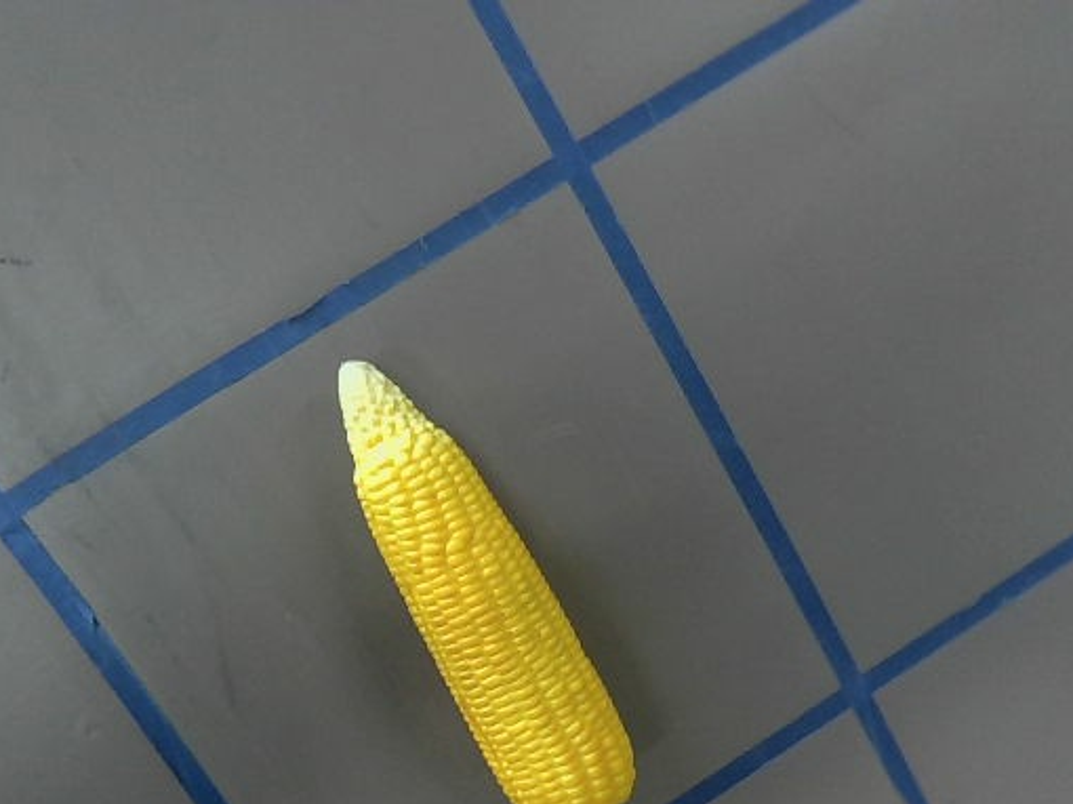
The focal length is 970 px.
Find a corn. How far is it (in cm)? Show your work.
Location: (531, 699)
Edge pixels: (414, 621), (531, 559)
Size in the image = sqrt((531 - 414)**2 + (621 - 559)**2) = 132 px
Physical size ~ 4.6 cm
Depth = focal length * physical size / size in the image = 970 * 4.6 / 132 = 33.8 cm
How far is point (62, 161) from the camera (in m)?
0.328
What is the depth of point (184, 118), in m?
0.332
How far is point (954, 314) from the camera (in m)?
0.383
